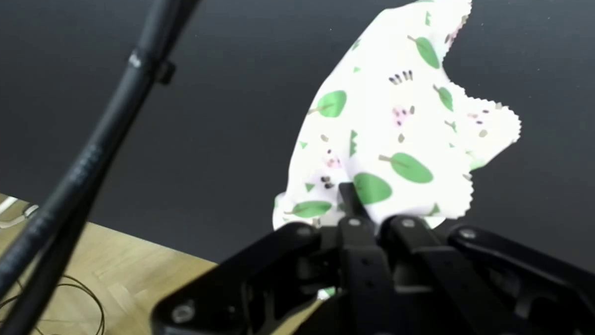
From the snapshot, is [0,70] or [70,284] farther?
[70,284]

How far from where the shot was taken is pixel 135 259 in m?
1.567

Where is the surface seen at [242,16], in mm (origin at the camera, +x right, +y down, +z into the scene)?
(-72, -197, 474)

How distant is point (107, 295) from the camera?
1634 millimetres

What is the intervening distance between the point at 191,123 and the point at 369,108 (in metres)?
0.424

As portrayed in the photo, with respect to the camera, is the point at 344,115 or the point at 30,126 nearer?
the point at 344,115

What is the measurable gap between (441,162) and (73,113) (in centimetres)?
58.0

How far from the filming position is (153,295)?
1.605 metres

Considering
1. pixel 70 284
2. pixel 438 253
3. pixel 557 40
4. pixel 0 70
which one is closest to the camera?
pixel 438 253

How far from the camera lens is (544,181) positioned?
1.573 ft

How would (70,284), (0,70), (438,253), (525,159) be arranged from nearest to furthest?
1. (438,253)
2. (525,159)
3. (0,70)
4. (70,284)

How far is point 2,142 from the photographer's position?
1.953 feet

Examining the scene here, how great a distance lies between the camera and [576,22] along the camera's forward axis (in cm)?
41.8

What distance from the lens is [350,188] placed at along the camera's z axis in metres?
0.159

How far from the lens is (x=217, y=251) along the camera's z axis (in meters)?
0.594

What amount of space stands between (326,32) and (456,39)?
15.8cm

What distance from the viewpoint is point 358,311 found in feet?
0.253

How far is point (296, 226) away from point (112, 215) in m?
0.575

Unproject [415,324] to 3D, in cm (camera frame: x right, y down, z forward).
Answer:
(2.7, 3.6, 8.4)

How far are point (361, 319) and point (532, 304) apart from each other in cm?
6.0

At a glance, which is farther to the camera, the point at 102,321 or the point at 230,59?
the point at 102,321

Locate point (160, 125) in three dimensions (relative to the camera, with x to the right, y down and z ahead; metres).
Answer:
(-0.205, -0.062, 0.541)

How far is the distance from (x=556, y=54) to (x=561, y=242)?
252 mm
